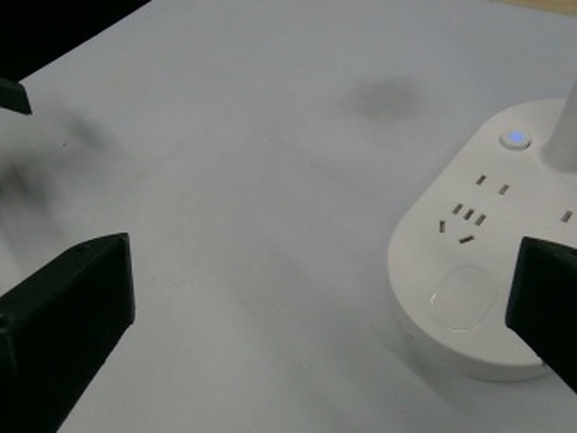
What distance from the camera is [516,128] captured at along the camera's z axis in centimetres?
23.0

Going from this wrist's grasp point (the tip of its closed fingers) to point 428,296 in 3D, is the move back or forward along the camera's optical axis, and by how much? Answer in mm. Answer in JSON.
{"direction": "forward", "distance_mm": 76}

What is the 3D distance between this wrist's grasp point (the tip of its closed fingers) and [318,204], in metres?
0.160

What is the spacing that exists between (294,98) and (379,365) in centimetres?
23.0

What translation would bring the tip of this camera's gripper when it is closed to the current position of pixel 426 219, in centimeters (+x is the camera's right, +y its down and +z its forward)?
(6.8, -0.5, 9.9)

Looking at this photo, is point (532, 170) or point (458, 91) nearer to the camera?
point (532, 170)

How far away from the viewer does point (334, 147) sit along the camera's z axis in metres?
0.298

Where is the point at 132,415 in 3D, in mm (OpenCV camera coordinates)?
(-89, 113, 219)

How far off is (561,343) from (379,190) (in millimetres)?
191

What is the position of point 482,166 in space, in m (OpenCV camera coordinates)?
(0.109, -0.028, 0.223)

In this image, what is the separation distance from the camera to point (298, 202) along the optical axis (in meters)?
0.276

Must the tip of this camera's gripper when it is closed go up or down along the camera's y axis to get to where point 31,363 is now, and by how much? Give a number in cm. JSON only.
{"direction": "down", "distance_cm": 1.6}

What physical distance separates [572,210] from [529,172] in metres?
0.029

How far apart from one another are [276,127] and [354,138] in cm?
6.7

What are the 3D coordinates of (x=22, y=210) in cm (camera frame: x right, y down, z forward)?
(-24.0, -0.6, 34.5)

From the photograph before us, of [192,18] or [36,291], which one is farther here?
[192,18]

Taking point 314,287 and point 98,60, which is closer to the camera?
point 314,287

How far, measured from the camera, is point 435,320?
0.595 feet

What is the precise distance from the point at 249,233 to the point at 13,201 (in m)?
0.244

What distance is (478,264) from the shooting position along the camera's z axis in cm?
19.1

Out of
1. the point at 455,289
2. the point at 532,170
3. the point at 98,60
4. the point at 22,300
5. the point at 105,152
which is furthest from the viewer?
the point at 98,60

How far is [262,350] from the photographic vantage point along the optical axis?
223mm

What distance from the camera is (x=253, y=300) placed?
242 millimetres

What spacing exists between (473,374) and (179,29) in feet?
1.523

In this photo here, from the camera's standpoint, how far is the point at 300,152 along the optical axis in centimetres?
30.3

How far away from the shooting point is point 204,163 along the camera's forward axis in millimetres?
322

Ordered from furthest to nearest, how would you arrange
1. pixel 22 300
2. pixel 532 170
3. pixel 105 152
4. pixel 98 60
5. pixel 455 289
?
pixel 98 60 > pixel 105 152 > pixel 532 170 > pixel 455 289 > pixel 22 300
